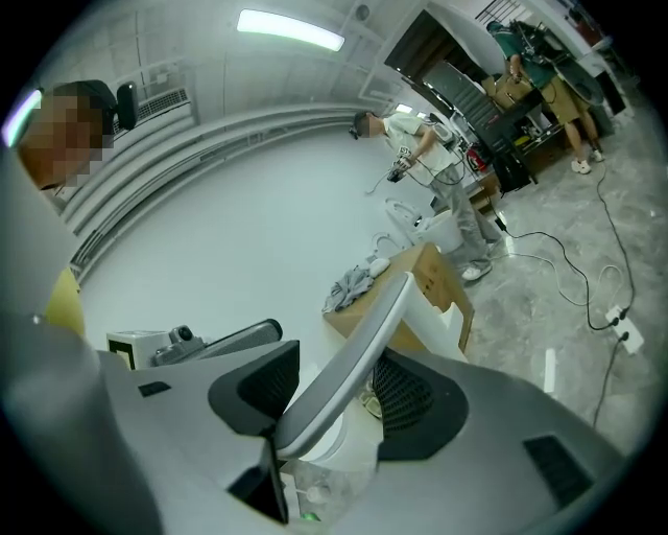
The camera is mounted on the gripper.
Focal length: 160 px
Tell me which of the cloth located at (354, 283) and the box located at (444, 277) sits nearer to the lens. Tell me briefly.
The box, by the look of it.
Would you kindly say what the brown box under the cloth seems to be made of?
Cardboard
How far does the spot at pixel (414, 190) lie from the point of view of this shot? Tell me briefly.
It's 249.3 cm away.
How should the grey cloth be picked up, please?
Pinch a fold gently and lift
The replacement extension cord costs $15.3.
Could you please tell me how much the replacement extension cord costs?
$15.3
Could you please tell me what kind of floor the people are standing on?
A grey, concrete-like floor
